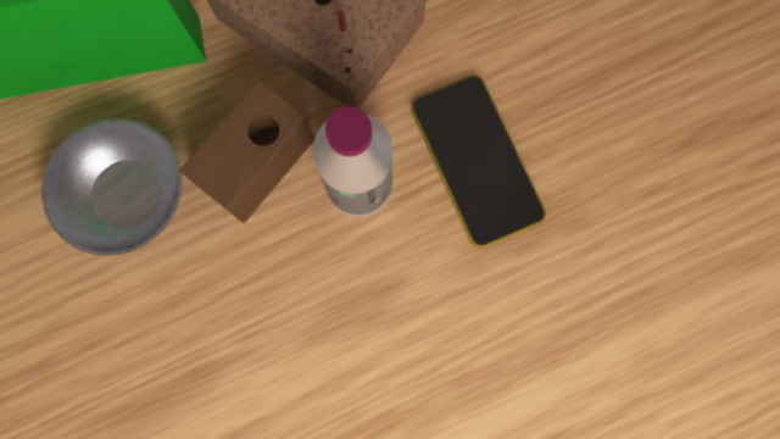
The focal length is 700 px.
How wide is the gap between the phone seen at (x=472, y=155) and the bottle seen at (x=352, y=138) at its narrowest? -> 4 centimeters
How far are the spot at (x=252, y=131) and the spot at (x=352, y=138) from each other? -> 15 centimeters
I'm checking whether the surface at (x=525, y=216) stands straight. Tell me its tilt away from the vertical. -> 90 deg
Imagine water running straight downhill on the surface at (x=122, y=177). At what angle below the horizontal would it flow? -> 0 deg
